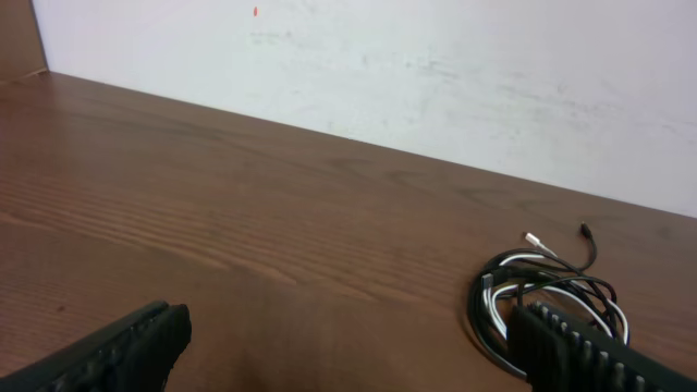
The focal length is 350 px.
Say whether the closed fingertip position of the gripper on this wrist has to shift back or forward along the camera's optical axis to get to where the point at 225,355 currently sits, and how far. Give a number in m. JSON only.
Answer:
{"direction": "forward", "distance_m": 0.153}

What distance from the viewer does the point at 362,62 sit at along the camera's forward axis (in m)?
0.53

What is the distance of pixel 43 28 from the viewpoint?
0.54 m

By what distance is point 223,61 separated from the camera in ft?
1.78

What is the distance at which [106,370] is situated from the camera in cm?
6.1

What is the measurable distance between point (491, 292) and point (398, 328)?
0.10 metres

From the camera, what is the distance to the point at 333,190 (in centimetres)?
45.9

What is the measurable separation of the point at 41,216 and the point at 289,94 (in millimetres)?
353

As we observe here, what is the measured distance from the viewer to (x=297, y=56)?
0.53 meters

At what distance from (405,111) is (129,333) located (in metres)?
0.53

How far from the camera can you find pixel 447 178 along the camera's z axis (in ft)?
1.80

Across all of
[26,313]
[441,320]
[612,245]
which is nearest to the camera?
[26,313]

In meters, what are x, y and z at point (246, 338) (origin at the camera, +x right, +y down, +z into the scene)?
(-0.078, 0.106, 0.263)

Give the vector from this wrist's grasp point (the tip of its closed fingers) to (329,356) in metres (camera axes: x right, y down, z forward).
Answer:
(-0.015, 0.086, 0.168)

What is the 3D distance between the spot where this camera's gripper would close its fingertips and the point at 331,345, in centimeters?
19.5

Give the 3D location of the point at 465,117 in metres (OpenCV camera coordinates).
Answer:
(0.181, -0.126, 0.558)

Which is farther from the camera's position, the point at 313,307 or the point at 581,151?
the point at 581,151

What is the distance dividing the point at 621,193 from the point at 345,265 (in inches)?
21.40

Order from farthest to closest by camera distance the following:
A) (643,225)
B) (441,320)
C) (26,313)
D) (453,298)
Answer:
(643,225)
(453,298)
(441,320)
(26,313)

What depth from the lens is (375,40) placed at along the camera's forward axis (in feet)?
1.68

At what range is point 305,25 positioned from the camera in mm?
506

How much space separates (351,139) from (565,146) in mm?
349

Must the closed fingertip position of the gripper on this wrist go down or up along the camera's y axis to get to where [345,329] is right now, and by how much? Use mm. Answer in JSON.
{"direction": "down", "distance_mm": 74}

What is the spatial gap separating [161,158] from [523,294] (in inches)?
17.51

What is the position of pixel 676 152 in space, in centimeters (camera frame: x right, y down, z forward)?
(52.5, -7.0, 56.4)

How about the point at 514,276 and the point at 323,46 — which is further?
the point at 323,46

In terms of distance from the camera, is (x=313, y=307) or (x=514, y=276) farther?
(x=514, y=276)
